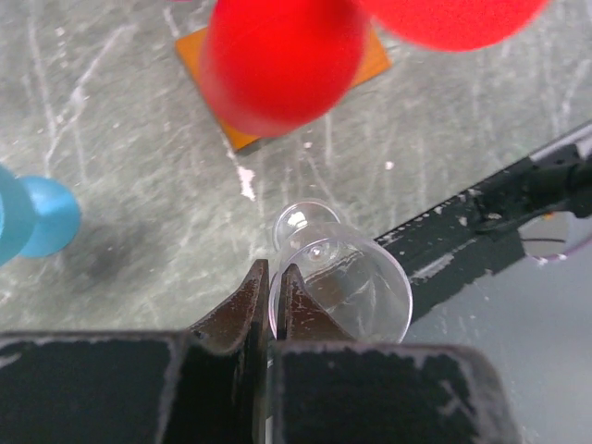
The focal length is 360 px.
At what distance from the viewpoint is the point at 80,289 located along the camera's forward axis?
0.343 m

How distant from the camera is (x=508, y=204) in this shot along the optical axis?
18.80 inches

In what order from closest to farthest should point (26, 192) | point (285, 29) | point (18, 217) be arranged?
1. point (285, 29)
2. point (18, 217)
3. point (26, 192)

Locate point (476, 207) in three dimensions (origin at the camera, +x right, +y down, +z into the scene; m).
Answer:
(0.241, -0.022, 0.477)

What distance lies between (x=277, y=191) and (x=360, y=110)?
14.2 cm

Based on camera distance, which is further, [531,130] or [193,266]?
[531,130]

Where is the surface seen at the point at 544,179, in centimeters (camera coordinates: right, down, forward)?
(31.9, -5.7, 45.8)

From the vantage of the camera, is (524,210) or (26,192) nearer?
(26,192)

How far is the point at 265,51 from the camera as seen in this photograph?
14.4cm

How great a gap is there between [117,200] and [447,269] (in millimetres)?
394

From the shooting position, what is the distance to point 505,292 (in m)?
0.495

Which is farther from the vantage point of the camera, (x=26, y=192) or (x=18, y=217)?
(x=26, y=192)

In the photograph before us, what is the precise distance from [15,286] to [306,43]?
34.6 centimetres

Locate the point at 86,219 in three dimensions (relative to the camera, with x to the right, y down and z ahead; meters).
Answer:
(-0.200, -0.005, 0.345)

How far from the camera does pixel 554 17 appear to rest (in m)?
0.524

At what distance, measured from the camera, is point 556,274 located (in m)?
0.524

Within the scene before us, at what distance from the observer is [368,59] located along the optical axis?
41.2 centimetres

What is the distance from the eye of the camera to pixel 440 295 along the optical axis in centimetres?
46.0

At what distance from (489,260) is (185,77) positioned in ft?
1.445

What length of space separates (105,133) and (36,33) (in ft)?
0.347

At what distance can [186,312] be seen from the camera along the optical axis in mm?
373

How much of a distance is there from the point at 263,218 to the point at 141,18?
0.770 ft

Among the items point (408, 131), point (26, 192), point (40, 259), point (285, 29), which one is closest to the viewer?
point (285, 29)
